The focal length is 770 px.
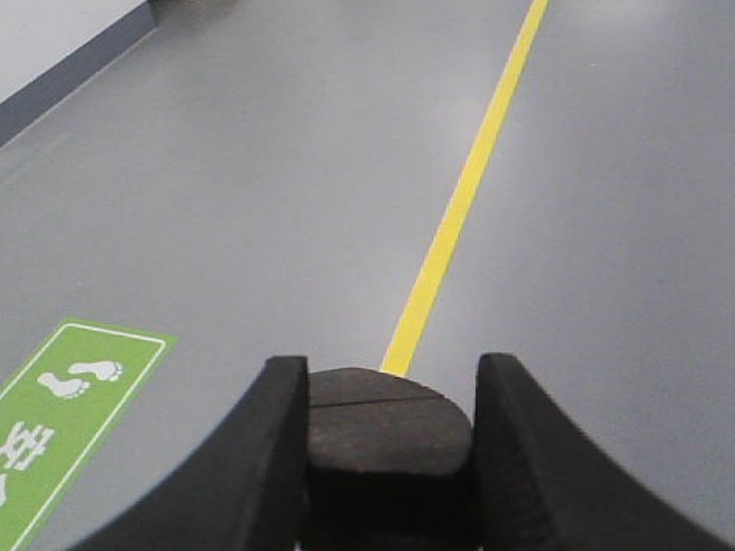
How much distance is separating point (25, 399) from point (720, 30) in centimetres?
228.1

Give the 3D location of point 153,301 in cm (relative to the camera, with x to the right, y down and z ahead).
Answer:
(-47.1, 5.6, 171.4)

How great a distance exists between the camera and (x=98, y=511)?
1321mm

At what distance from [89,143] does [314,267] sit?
0.997 m

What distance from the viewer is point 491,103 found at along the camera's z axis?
2232mm

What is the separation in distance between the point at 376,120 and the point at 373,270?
0.687 m

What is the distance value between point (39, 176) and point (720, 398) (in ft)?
6.034

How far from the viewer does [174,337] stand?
1.619m

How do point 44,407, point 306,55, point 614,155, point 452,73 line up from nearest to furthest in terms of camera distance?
point 44,407, point 614,155, point 452,73, point 306,55

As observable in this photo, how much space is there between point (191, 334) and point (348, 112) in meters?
0.951

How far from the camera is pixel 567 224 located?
1.766 metres

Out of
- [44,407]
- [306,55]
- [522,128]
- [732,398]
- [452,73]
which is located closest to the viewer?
[732,398]

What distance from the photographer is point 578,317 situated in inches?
60.58

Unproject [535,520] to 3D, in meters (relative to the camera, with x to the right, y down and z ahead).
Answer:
(0.016, 0.023, 0.075)

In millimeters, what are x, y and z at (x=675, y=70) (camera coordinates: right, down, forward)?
(933, -623, 2276)

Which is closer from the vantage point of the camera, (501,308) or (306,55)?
(501,308)

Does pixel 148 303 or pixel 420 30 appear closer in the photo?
pixel 148 303

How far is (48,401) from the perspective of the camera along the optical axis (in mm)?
1526

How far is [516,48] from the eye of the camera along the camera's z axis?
2.494 metres

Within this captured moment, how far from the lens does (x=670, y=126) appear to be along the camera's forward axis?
6.693 feet

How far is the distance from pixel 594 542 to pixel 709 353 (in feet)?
4.923

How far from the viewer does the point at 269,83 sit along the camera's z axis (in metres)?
2.497

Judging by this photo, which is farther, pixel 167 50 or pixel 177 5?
pixel 177 5
